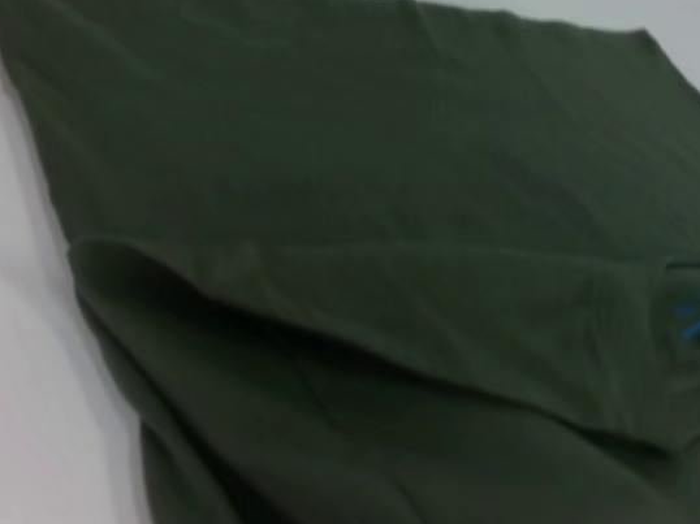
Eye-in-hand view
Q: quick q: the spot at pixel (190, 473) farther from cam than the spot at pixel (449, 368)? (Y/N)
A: N.
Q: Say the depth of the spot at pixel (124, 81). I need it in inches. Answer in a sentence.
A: The camera sees the spot at pixel (124, 81) at a depth of 14 in.
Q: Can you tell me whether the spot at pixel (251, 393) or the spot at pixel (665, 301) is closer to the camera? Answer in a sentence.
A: The spot at pixel (251, 393) and the spot at pixel (665, 301) differ in depth, and the closer of them is the spot at pixel (251, 393).
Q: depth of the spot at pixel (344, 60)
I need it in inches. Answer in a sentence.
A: By my estimate, the spot at pixel (344, 60) is 17 in from the camera.
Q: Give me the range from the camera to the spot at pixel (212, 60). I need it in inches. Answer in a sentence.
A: In this image, the depth of the spot at pixel (212, 60) is roughly 15 in.
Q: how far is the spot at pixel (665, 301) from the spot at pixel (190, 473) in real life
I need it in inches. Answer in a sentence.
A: The 3D distance between the spot at pixel (190, 473) and the spot at pixel (665, 301) comes to 10 in.
